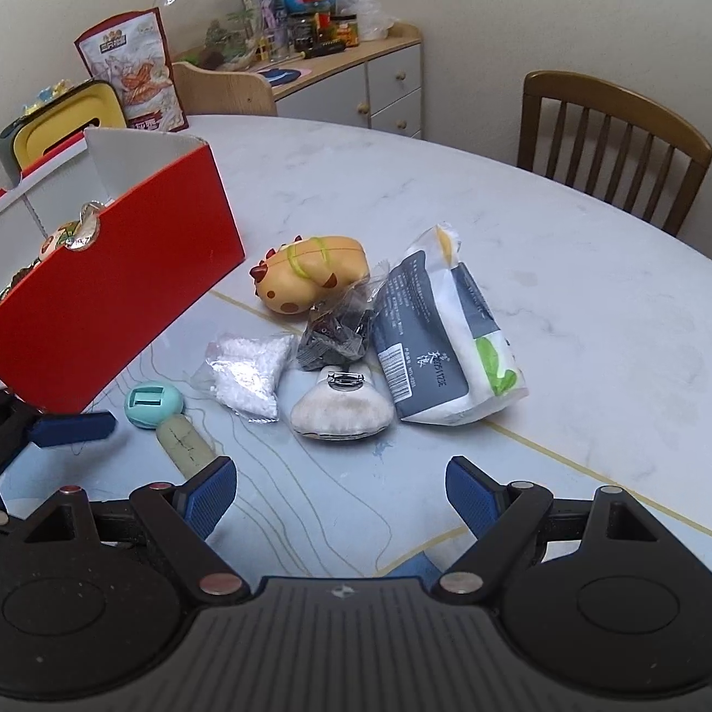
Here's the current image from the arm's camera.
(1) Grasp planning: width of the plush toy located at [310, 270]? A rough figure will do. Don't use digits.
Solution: four centimetres
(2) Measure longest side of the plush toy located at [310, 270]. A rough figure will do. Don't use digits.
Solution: seven centimetres
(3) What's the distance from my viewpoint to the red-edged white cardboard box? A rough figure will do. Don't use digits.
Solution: twenty-two centimetres
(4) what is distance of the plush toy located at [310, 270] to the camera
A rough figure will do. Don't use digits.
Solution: twenty-five centimetres
